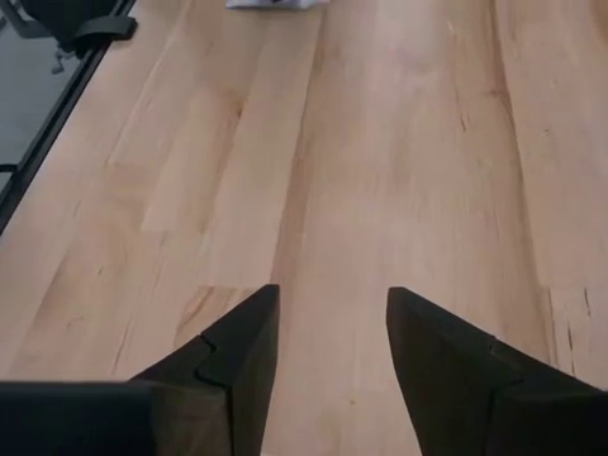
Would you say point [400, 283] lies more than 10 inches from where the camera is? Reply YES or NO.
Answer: NO.
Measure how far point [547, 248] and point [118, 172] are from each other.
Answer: 10.8 inches.
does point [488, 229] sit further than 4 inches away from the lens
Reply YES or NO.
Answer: YES.
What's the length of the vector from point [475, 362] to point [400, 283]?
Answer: 6.0 inches.
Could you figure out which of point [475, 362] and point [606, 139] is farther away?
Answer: Point [606, 139].
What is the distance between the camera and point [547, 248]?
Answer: 8.4 inches.
